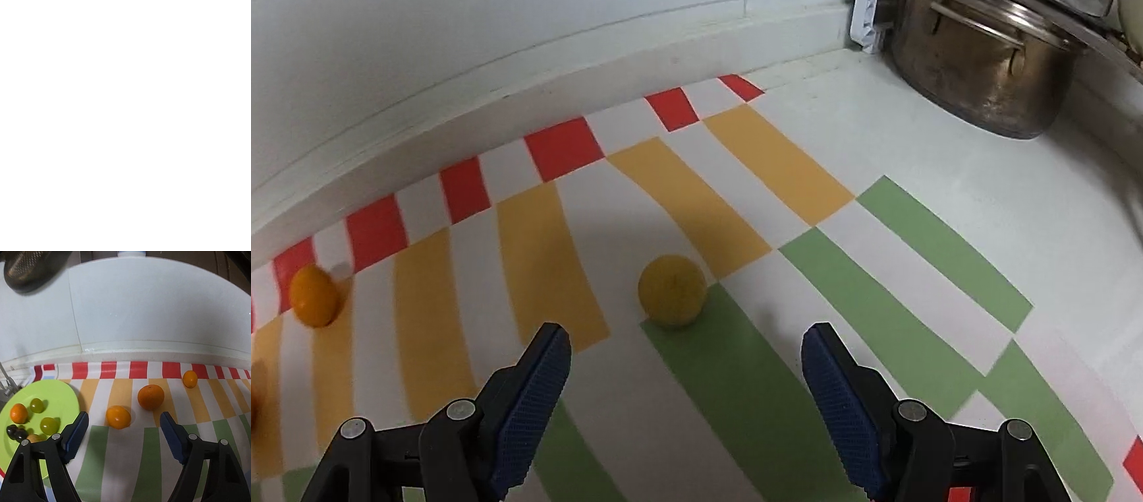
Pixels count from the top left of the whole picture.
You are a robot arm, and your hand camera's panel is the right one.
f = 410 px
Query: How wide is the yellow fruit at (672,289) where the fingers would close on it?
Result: 2.8 cm
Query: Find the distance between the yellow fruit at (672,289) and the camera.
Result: 15.6 cm
